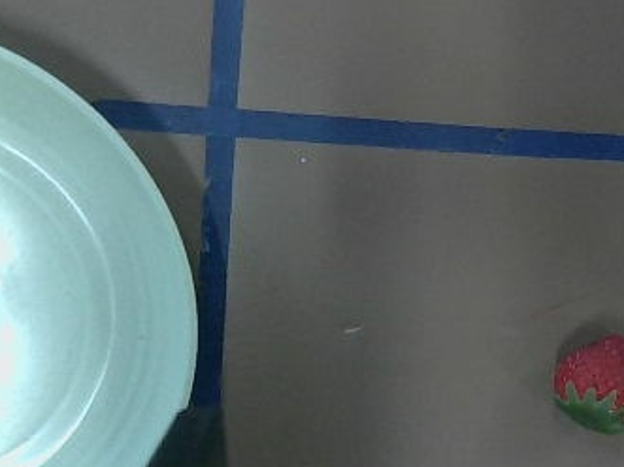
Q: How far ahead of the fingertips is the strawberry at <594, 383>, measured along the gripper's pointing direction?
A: Roughly 6.0 inches
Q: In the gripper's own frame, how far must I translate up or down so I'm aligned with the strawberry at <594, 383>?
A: Down: 2.1 inches
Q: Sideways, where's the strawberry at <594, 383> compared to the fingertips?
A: Right: 1.8 inches
